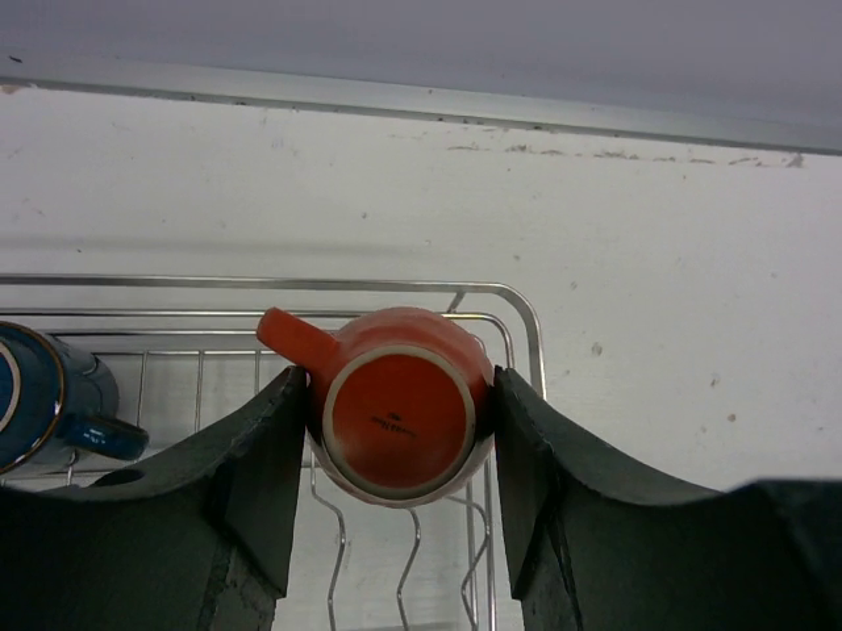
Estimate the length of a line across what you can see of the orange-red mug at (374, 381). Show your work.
Physical size ≈ 5.5 cm
Endpoints: (374, 312), (376, 503)
Size in pixels = √((376 − 374)² + (503 − 312)²) = 191 px
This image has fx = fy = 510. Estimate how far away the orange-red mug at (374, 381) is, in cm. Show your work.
Distance = focal length × physical size ÷ size in pixels = 510 × 5.5 ÷ 191 = 14.7 cm
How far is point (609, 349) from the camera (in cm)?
34.6
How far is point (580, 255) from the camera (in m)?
0.356
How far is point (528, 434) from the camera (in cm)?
10.6
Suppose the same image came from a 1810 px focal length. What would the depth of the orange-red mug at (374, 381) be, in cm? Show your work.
Distance = focal length × physical size ÷ size in pixels = 1810 × 5.5 ÷ 191 = 52.1 cm
